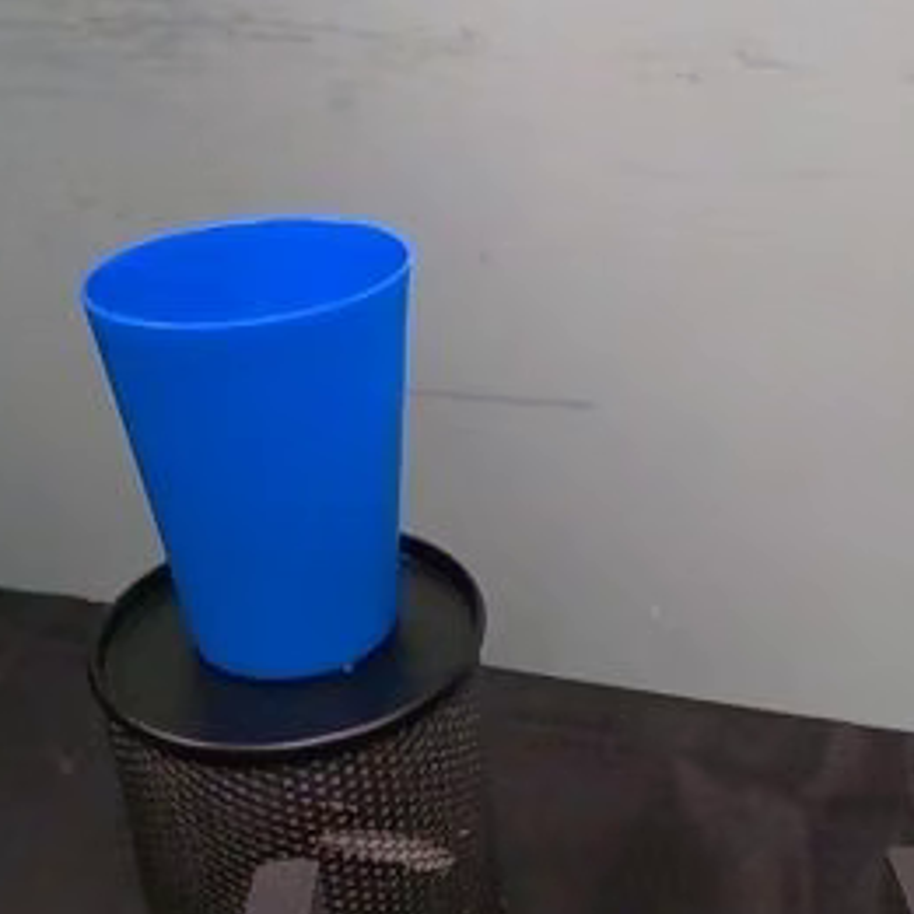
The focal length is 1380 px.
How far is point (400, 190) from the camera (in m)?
0.71
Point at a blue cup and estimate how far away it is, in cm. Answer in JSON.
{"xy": [246, 334], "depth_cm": 23.6}
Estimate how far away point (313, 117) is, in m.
0.70
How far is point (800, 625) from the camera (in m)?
0.76
